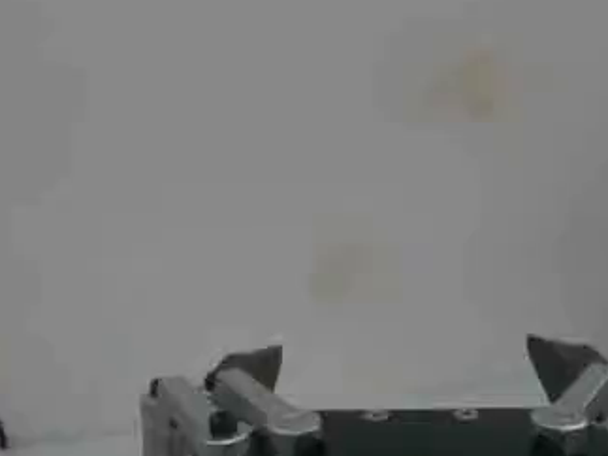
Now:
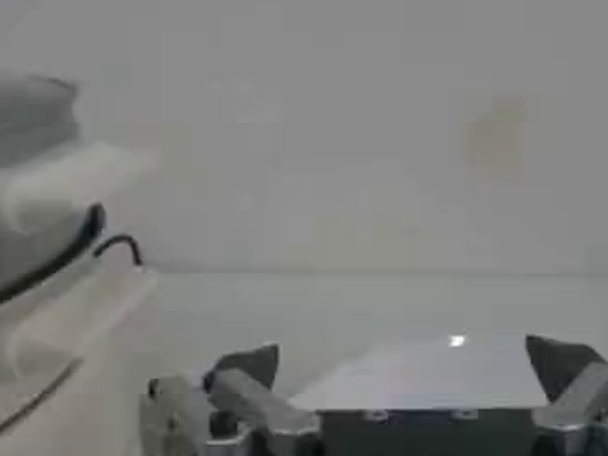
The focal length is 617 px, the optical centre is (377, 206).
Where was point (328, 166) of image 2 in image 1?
[187, 322]
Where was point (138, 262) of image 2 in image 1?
[1, 440]
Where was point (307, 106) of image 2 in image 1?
[162, 269]
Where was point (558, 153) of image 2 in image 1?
[392, 287]
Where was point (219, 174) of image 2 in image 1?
[81, 341]
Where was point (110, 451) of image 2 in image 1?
out of view
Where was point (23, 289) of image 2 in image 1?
out of view
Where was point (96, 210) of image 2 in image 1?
out of view
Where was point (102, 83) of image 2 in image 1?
out of view
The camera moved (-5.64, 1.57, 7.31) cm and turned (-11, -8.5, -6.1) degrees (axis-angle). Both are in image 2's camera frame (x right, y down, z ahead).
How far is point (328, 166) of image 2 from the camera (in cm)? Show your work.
Match in image 1: (187, 322)
Lens distortion: small
Without the rotation = (187, 322) rotated by (11, 8.5, 6.1) degrees = (281, 185)
Parallax in x = 281 - 328 = -47 px
Pixels from centre = 281 - 377 = -96 px
Depth = (focal length * move right - pixels from centre * move ahead) / parallax = (617 * (-5.64) - (-96) * 7.31) / (-47) = (-3479.88 - (-701.76)) / (-47) = -2778.12 / (-47) = 59.1 cm
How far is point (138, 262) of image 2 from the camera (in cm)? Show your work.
Match in image 1: (1, 440)
Lens distortion: too large to triangulate
Depth by eye: about 62.5 cm
